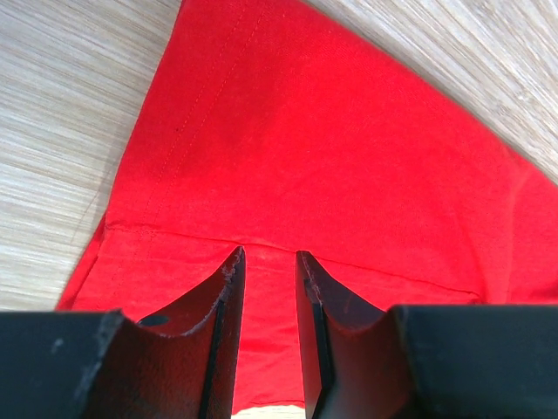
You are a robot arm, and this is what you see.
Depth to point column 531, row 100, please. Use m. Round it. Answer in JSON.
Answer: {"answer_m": 0.18}
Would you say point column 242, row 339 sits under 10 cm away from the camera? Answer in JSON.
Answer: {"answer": false}
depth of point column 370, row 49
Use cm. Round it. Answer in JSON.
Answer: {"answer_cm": 14}
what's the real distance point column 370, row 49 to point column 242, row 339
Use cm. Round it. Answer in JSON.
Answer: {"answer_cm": 22}
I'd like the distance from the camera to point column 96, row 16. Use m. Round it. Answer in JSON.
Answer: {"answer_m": 0.12}
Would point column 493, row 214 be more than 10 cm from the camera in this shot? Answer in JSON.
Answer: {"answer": true}
